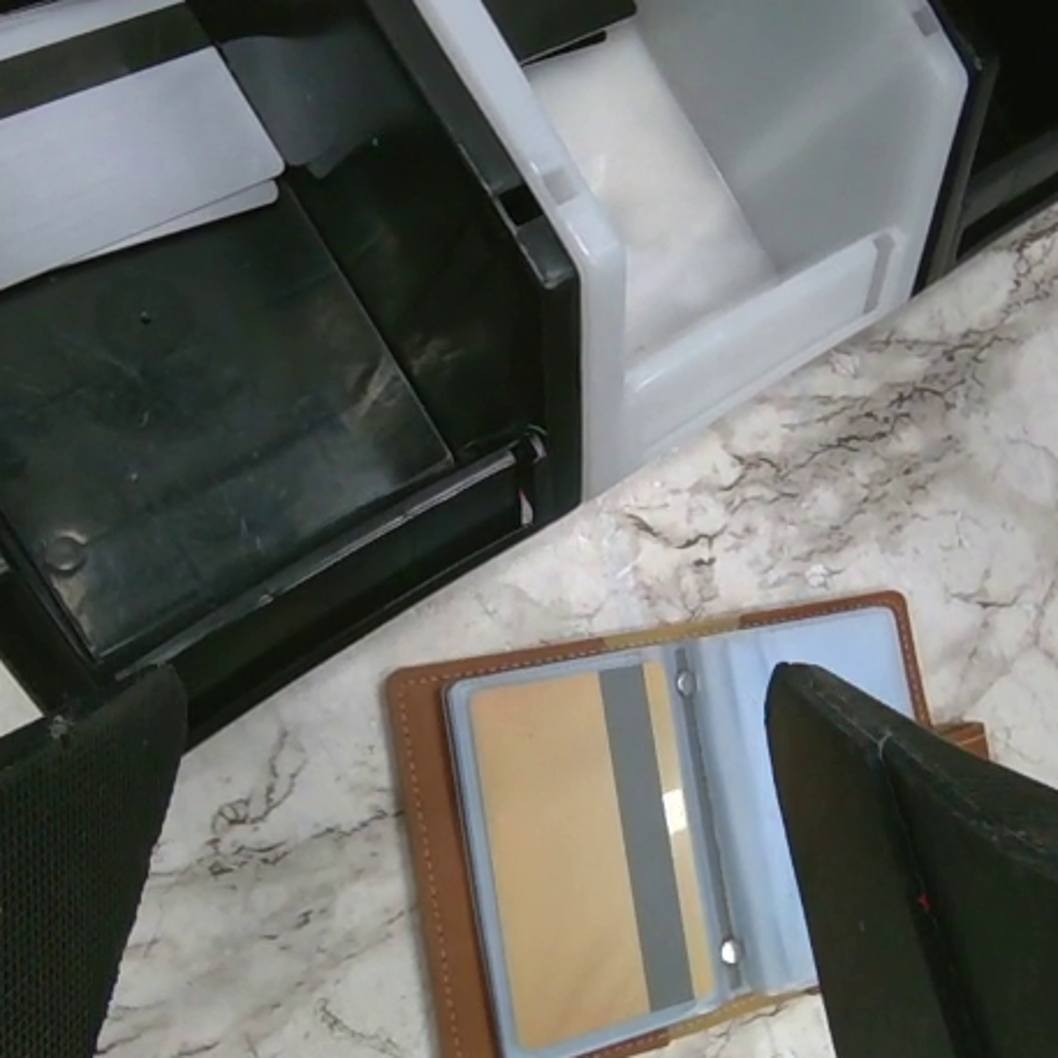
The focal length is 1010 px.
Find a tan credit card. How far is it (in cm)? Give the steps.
Position in the image: (584, 802)
Edge pixels: (568, 672), (620, 1024)
Span in pixels = sqrt((620 - 568)^2 + (1024 - 672)^2) = 356 px
True span: about 8.7 cm
Distance = focal length * true span / span in pixels = 1010 * 8.7 / 356 = 24.7 cm
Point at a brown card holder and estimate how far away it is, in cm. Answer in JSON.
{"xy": [415, 688], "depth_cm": 24.5}
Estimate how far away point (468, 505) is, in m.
0.217
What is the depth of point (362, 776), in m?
0.240
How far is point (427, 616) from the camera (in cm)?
25.2
